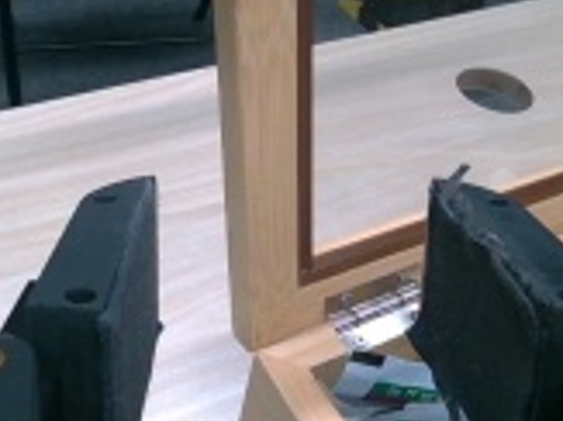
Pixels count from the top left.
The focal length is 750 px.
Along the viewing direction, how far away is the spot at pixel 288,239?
21.9 cm
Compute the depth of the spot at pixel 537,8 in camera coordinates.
25.0 cm
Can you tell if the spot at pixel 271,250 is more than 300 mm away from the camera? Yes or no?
No
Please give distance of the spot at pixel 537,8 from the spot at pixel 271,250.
12.0 cm
